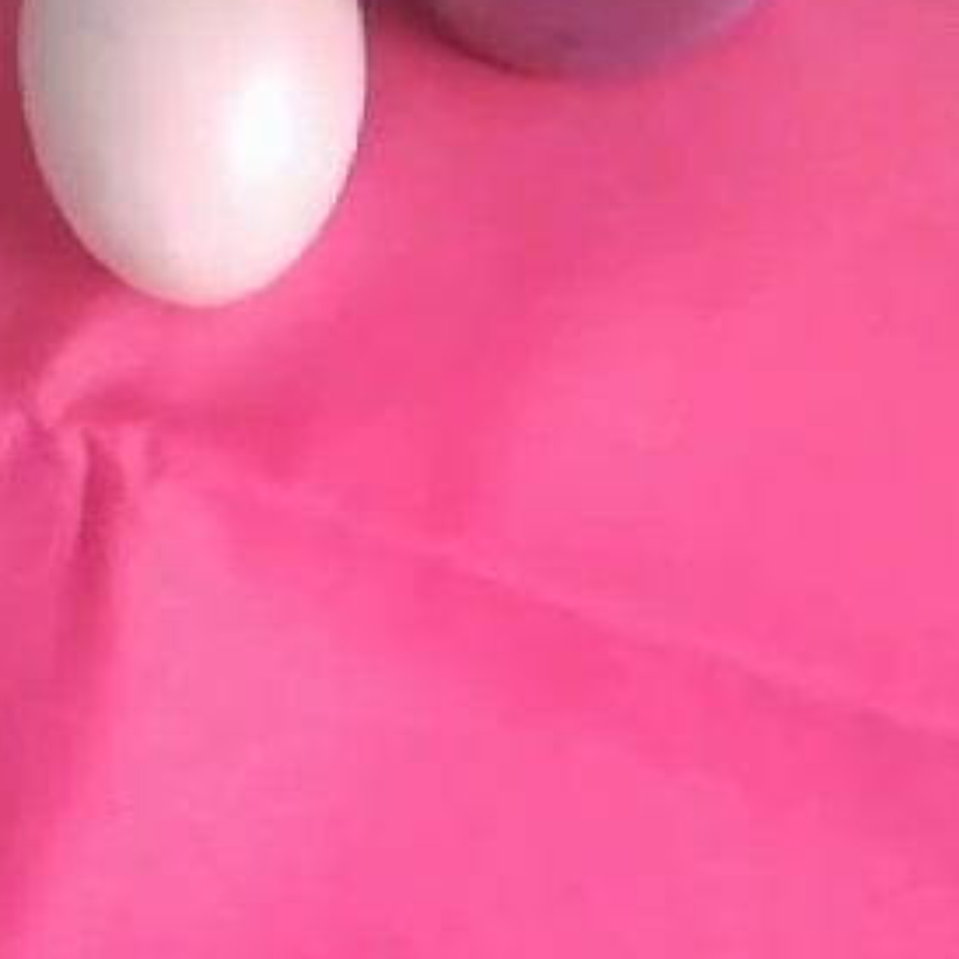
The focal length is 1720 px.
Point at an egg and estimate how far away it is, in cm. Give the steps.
Pixel: (197, 61)
Edges: (22, 87), (365, 87)
Span in the image = 365 - 22 = 343 px
Actual span ≈ 4.1 cm
Distance = focal length * actual span / span in the image = 1720 * 4.1 / 343 = 20.6 cm
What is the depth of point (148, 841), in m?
0.231
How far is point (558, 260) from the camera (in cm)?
22.7
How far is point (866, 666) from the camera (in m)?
0.220
